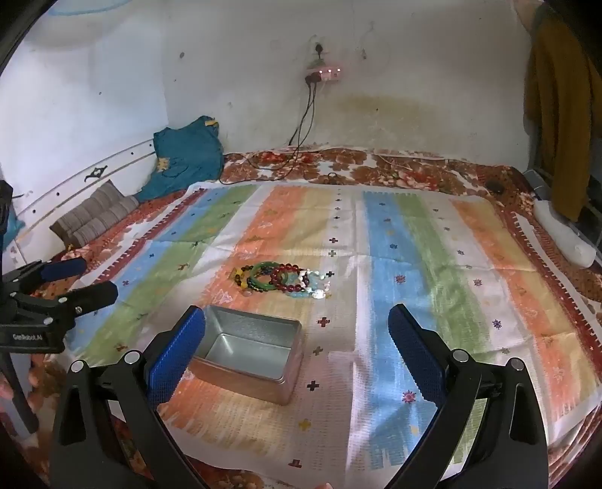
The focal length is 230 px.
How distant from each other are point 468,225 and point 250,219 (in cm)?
65.9

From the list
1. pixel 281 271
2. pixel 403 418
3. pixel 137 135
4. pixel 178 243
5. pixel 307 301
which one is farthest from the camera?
pixel 137 135

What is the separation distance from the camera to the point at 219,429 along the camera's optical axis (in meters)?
0.200

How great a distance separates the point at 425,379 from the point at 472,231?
67.0cm

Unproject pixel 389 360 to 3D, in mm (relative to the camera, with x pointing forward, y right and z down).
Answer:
(281, 125, 161)

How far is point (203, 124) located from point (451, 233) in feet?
4.185

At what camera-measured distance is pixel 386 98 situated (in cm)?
85.0

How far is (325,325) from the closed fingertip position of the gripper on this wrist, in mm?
237

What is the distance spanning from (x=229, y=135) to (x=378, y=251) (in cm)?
105.9

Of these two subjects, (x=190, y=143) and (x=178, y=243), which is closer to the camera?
(x=178, y=243)

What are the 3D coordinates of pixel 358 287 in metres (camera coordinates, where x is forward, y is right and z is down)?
(0.406, 0.105, 0.074)

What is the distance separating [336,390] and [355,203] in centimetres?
56.6

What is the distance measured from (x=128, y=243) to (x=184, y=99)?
3.285 feet

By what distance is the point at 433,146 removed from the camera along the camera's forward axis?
2.976ft

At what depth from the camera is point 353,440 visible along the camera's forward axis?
18.2 cm

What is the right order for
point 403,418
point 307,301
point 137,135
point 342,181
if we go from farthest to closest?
point 137,135
point 342,181
point 307,301
point 403,418

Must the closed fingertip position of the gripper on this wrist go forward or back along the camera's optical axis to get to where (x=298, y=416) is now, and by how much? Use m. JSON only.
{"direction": "forward", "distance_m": 0.092}

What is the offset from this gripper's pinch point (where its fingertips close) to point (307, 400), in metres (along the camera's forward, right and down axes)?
(0.111, 0.008, 0.154)

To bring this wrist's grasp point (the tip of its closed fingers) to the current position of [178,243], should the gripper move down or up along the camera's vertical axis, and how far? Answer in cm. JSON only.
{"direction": "up", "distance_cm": 4.4}

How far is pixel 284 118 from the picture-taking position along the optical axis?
102.4 centimetres

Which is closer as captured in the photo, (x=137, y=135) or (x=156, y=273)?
(x=156, y=273)

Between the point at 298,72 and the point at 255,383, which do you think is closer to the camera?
the point at 255,383

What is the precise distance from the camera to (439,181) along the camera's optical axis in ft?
2.646

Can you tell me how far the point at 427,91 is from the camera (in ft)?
2.520

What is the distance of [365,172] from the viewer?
0.898 metres

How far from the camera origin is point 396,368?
27.0 cm

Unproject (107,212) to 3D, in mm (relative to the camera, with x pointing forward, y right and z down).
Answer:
(679, -774, -133)
